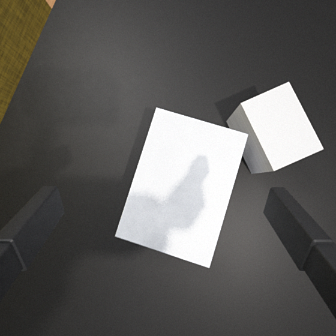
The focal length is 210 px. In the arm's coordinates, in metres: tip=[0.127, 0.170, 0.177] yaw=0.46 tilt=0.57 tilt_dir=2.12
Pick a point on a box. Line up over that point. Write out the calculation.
Box: pixel (182, 186)
Spot straight below the gripper: (170, 192)
Offset right in the image ≈ 0.010 m
Offset up in the image ≈ 0.005 m
Image right, in the arm's axes = (cos(yaw), sin(yaw)) = (cos(0.46), sin(0.46)) = (0.896, 0.444)
Image up, in the arm's axes = (-sin(yaw), cos(yaw)) = (-0.444, 0.896)
Move = offset right · image right + offset up · image up = 0.010 · (0.896, 0.444) + 0.005 · (-0.444, 0.896) = (0.007, 0.009) m
Goal = tip + move = (0.127, 0.170) + (0.007, 0.009) = (0.134, 0.179) m
Length of the move = √(0.007² + 0.009²) = 0.011 m
Lined up already (within 0.02 m)? 0.011 < 0.02, so yes
